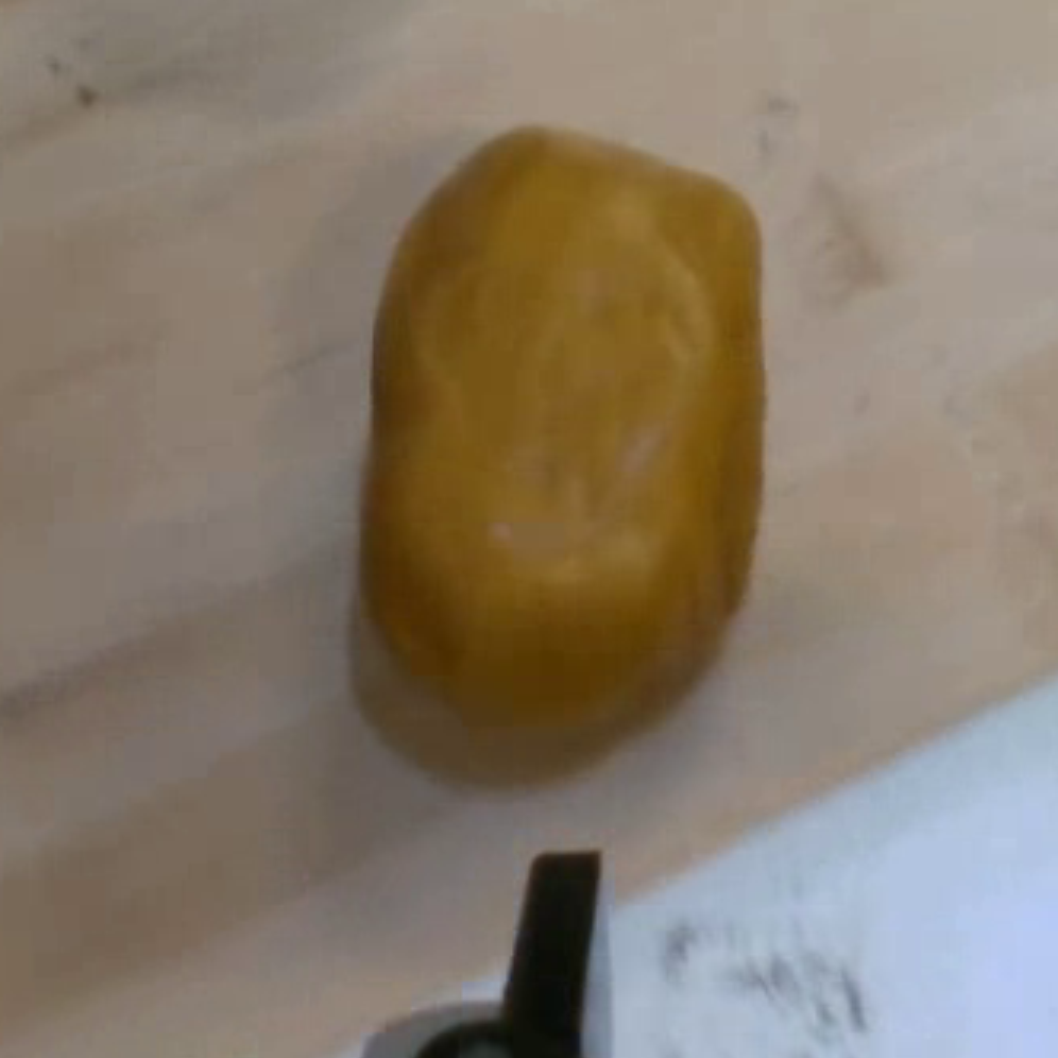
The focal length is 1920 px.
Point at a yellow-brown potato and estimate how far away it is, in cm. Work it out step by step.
Position in the image: (572, 374)
Endpoints: (546, 725), (587, 140)
Apparent span = √((587 − 546)² + (725 − 140)²) = 586 px
True span ≈ 8.8 cm
Distance = focal length × true span / apparent span = 1920 × 8.8 / 586 = 28.8 cm
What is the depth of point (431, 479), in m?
0.27
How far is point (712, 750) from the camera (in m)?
0.31
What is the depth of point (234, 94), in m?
0.34
